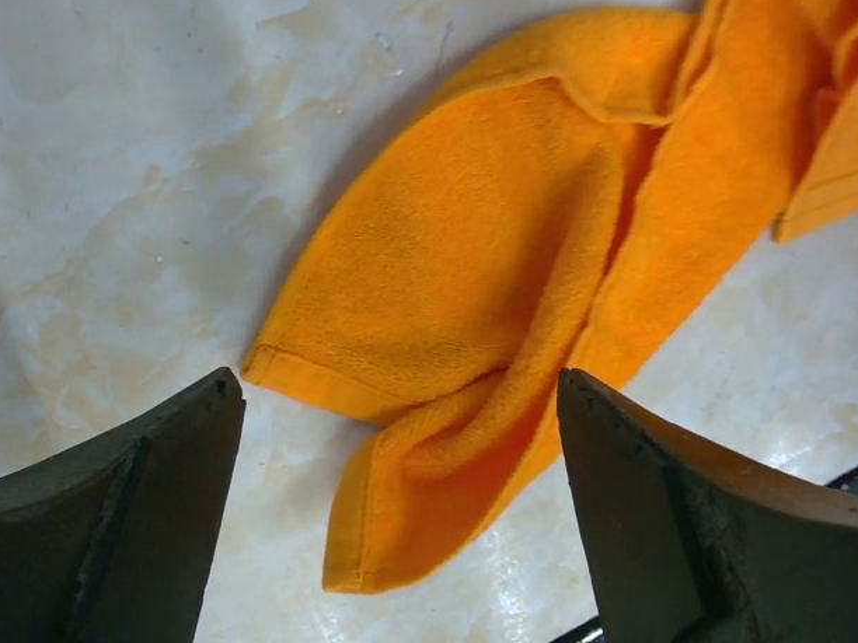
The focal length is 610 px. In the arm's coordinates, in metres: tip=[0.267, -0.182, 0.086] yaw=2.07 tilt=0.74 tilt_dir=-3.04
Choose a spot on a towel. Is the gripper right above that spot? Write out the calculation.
Towel: at (642, 132)
Going straight down, the gripper lands at: (333, 325)
Gap right in the image ≈ 0.117 m
Gap up in the image ≈ 0.068 m
Image right, in the arm's axes = (cos(yaw), sin(yaw)) = (cos(2.07), sin(2.07)) = (-0.479, 0.878)
Image up, in the arm's axes = (-sin(yaw), cos(yaw)) = (-0.878, -0.479)
Move = gap right * image right + gap up * image up = 0.117 * (-0.479, 0.878) + 0.068 * (-0.878, -0.479) = (-0.116, 0.070) m
Goal = tip + move = (0.267, -0.182) + (-0.116, 0.070) = (0.151, -0.112) m
Distance to move = sqrt((-0.116)^2 + 0.070^2) = 0.135 m
Lined up (within 0.02 m)? 0.135 >= 0.02, so no
